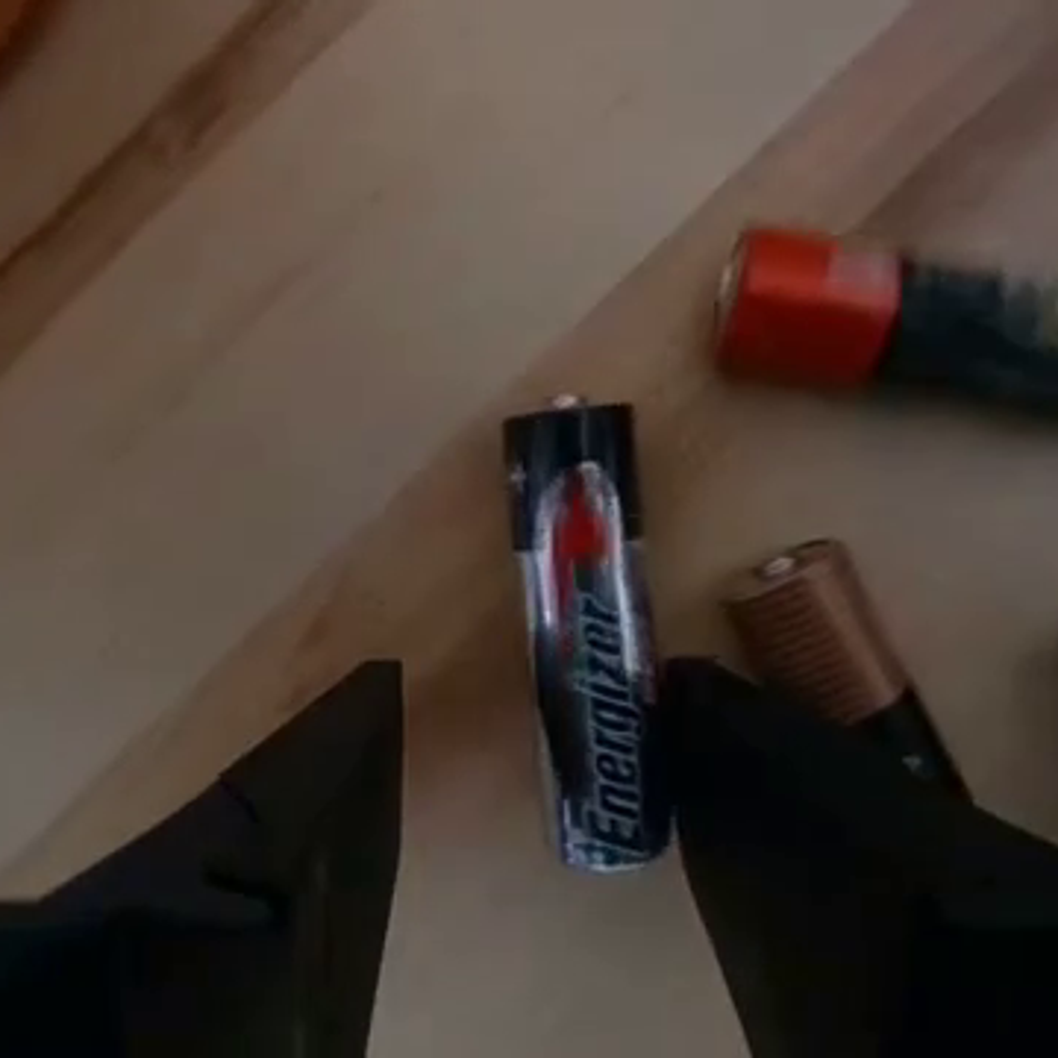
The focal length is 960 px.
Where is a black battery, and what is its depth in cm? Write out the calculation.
Location: (586, 674)
Endpoints: (565, 404), (610, 872)
Size in the image = √((610 - 565)² + (872 - 404)²) = 470 px
Actual size ≈ 5.1 cm
Distance = focal length · actual size / size in the image = 960 · 5.1 / 470 = 10.4 cm
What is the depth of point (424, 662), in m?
0.118
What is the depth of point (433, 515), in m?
0.117
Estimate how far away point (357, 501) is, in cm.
11.8
